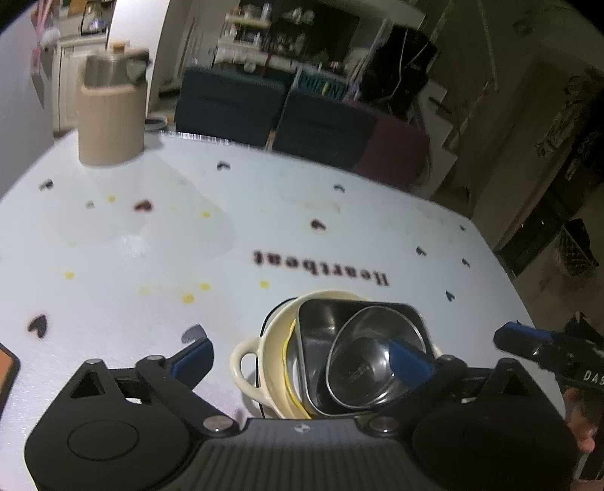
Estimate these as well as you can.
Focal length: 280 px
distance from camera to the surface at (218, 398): 9.4 inches.
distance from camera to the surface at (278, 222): 17.2 inches.
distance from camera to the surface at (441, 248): 22.8 inches.
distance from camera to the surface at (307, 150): 38.7 inches.
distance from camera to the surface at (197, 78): 28.6 inches.
